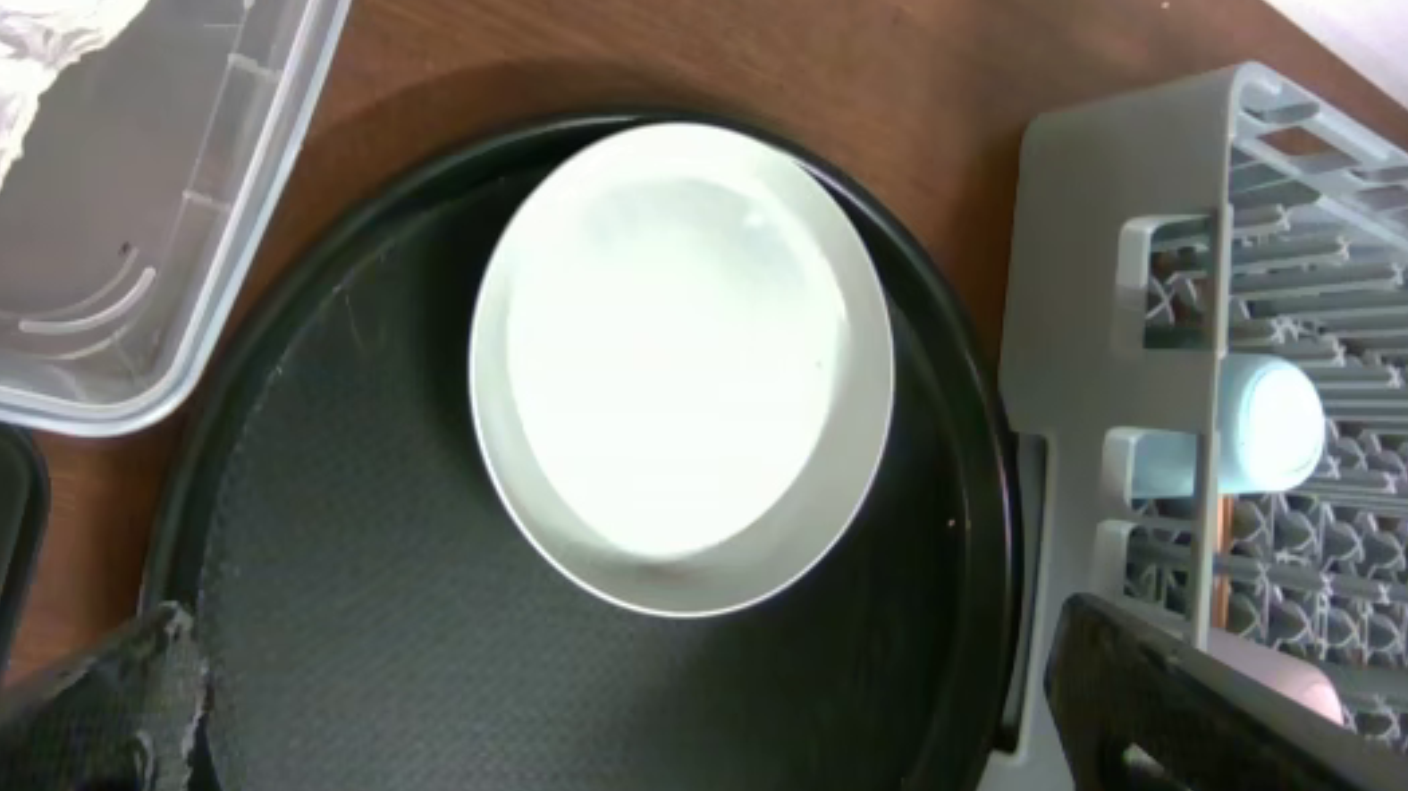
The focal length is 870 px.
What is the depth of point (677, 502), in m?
0.346
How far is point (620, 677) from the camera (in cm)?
33.2
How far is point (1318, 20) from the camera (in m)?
0.584
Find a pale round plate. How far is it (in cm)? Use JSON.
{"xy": [682, 352], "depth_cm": 35.2}
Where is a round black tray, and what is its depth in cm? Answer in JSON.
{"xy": [438, 687], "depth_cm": 30.0}
